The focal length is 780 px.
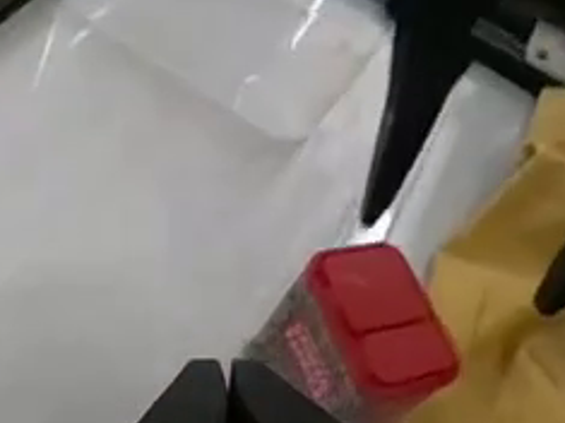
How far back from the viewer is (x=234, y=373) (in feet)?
0.33

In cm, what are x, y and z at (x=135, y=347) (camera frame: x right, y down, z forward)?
(-6.9, 6.3, 35.4)

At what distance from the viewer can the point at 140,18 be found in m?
0.49

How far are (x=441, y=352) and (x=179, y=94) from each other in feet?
0.76

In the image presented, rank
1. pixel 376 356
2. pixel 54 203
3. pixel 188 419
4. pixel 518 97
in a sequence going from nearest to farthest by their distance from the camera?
pixel 188 419 → pixel 376 356 → pixel 54 203 → pixel 518 97

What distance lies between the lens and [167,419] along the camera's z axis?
0.267 feet

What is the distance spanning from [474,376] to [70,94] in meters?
0.26

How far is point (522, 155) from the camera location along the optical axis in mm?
494

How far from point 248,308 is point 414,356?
0.11m

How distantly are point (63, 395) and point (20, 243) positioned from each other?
0.08m

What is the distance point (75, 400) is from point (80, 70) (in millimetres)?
204

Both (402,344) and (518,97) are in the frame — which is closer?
(402,344)

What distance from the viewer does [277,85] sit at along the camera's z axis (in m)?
0.50

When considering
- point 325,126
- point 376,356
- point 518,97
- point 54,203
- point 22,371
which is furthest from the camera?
point 518,97

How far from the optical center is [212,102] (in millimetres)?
468

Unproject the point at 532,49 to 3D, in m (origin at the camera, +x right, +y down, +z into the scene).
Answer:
(0.172, -0.113, 0.589)

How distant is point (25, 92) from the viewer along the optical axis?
1.377ft

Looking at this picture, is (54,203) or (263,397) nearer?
(263,397)

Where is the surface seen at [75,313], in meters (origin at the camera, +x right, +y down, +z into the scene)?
(-0.097, 0.048, 0.352)

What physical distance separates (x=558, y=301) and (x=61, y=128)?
0.867ft

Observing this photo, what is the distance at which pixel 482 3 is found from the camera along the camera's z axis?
227 millimetres

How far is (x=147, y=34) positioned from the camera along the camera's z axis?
483mm

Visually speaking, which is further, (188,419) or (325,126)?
(325,126)
